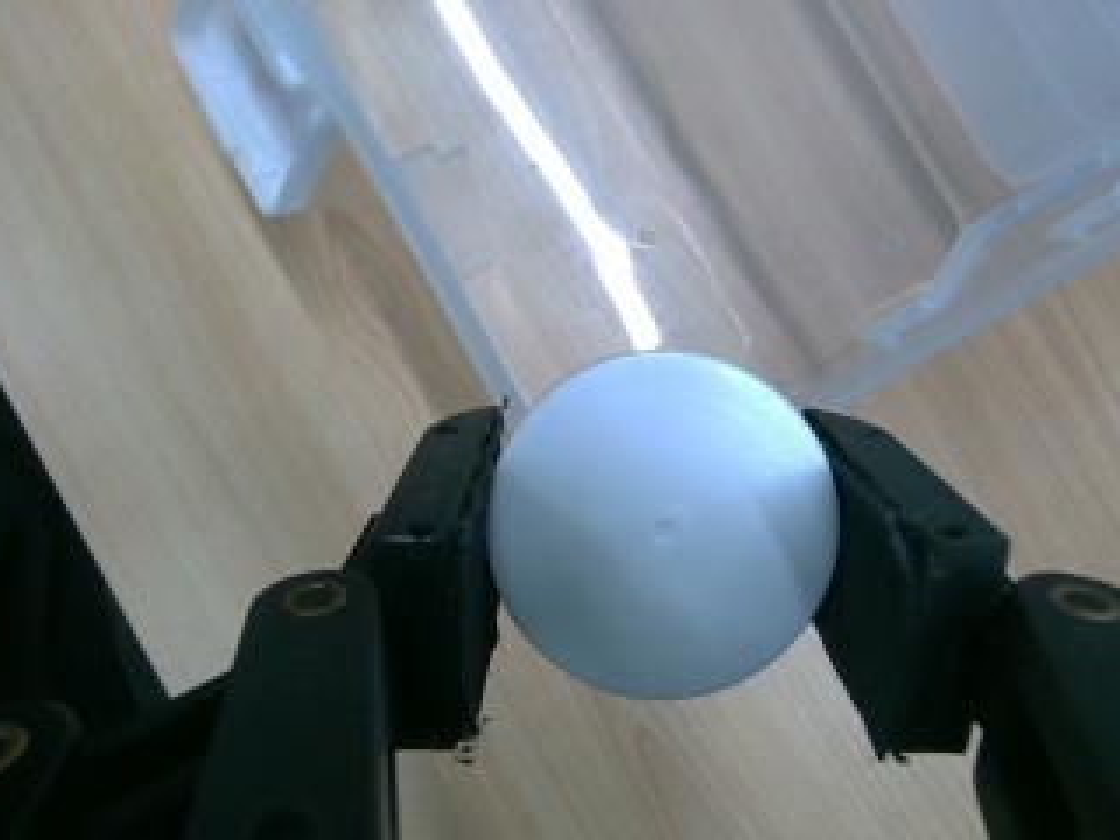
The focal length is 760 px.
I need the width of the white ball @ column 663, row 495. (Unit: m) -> 0.039 metres.
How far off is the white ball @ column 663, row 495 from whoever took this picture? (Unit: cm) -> 8.4 centimetres.
